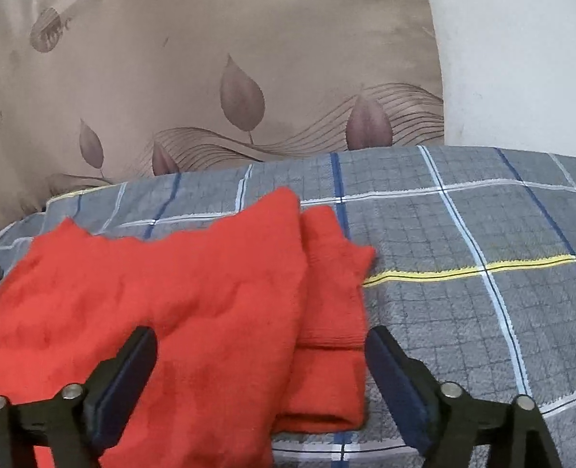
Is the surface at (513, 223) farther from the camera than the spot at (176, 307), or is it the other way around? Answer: the surface at (513, 223)
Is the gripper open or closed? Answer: Open
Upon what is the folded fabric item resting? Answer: On a checked quilted cover
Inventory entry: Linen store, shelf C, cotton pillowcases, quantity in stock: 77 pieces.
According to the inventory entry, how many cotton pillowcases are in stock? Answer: 77 pieces
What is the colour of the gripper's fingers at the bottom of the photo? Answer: The gripper's fingers are black.
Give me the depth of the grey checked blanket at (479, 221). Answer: ~216mm
